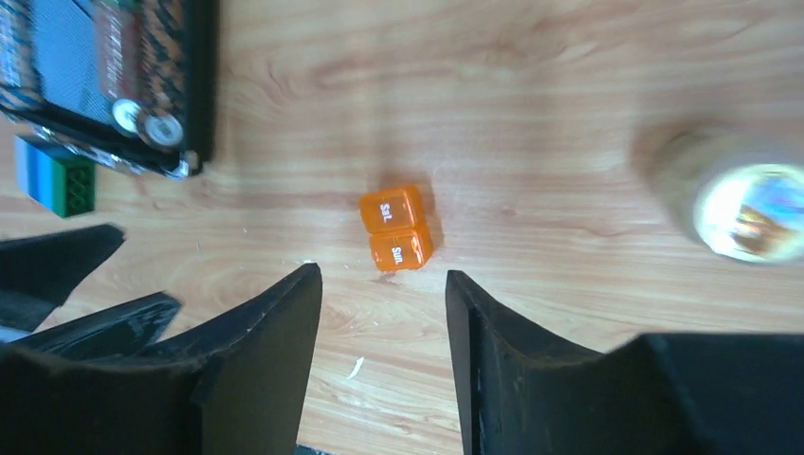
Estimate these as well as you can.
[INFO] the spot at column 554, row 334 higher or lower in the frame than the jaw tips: lower
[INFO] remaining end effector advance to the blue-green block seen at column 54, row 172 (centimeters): 22
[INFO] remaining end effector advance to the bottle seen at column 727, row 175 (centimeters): 3
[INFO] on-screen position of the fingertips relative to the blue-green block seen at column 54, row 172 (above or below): below
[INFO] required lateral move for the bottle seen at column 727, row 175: right
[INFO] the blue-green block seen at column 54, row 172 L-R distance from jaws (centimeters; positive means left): +35
